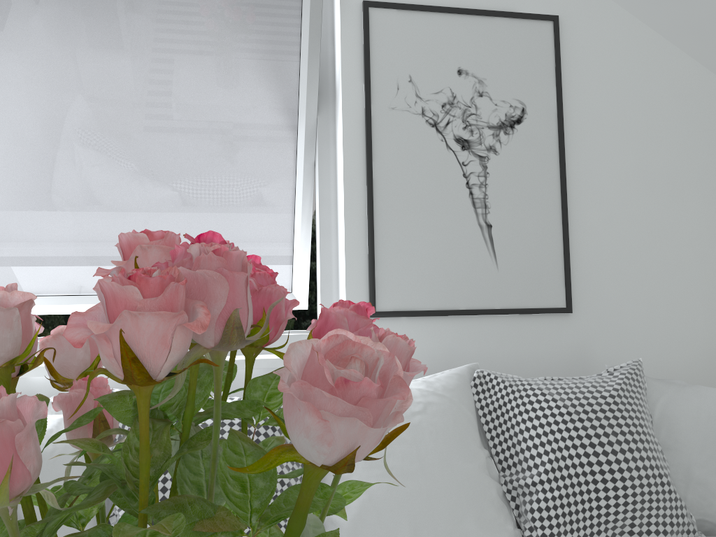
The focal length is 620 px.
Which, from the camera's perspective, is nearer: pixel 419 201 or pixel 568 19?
pixel 419 201

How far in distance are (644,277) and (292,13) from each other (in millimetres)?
1540

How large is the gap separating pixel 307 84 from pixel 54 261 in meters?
1.13

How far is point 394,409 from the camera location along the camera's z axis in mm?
274

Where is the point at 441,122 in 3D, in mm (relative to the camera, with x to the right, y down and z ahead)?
(286, -502, 2126)

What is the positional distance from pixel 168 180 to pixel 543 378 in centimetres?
144

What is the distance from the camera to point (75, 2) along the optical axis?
1.94 meters

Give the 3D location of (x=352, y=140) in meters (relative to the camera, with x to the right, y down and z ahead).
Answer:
(-0.02, -0.43, 2.07)

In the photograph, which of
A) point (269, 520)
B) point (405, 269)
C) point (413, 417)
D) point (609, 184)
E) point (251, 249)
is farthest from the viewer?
point (251, 249)

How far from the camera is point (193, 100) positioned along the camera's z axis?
2.13 m

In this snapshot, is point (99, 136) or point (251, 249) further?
point (251, 249)

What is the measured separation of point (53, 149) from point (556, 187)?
1.74 metres

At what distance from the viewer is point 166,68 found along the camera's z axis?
207cm

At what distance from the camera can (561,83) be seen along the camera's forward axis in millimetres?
2219

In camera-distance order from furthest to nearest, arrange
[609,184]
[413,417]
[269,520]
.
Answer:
1. [609,184]
2. [413,417]
3. [269,520]

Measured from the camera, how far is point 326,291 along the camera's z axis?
2.15m

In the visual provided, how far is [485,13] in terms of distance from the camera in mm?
2181

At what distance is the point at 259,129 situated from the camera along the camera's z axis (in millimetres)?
2209

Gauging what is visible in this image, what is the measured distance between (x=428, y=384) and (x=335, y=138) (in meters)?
0.98

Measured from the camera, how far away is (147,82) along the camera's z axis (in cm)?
207

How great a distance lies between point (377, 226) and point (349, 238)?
10cm

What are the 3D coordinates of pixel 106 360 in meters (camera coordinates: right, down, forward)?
(-0.12, 0.05, 0.30)
